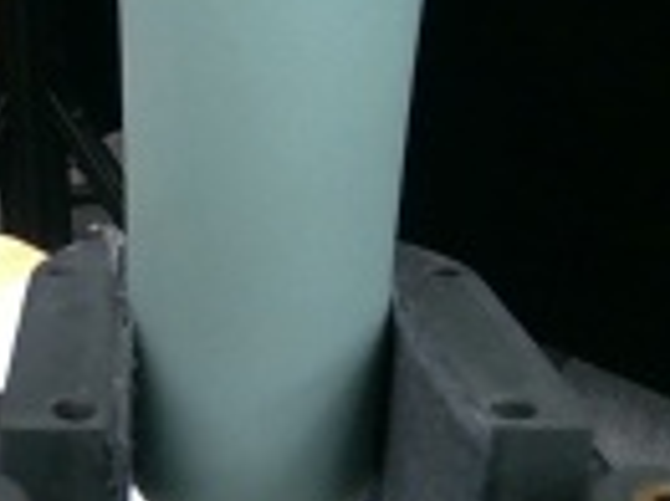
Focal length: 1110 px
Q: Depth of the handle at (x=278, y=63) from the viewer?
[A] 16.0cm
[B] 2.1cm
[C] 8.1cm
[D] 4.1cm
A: C
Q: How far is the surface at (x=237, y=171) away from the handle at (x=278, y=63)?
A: 0.9cm
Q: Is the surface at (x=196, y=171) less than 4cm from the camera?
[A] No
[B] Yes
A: A
